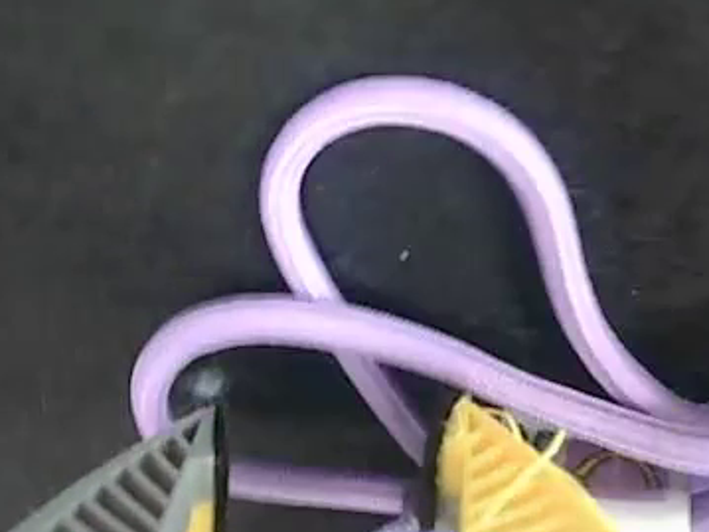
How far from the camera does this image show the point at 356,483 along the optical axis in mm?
169

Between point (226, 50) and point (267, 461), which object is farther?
point (267, 461)

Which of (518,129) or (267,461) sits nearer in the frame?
(518,129)

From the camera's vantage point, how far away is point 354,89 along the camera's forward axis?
0.117 metres

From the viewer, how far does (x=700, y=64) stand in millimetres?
114

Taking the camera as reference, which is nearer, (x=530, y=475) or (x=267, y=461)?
(x=530, y=475)

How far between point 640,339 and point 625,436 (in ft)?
0.050

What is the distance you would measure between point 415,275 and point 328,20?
0.145 ft

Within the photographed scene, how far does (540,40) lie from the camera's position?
11.2 centimetres

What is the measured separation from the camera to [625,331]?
0.144 meters

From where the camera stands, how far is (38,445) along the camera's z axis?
0.181m

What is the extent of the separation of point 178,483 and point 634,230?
0.236 ft

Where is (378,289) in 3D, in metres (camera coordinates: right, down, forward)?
(0.004, 0.004, 0.142)

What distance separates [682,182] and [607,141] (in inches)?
0.49

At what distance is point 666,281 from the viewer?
0.137 meters

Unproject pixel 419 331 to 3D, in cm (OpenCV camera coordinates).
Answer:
(1.0, 1.0, 14.0)

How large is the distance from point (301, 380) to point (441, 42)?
7.1 centimetres

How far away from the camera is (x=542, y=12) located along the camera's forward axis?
0.110 m

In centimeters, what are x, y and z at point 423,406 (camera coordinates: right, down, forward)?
(1.2, 2.4, 15.7)

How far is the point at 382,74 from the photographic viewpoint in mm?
116

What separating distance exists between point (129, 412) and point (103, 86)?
2.87 inches
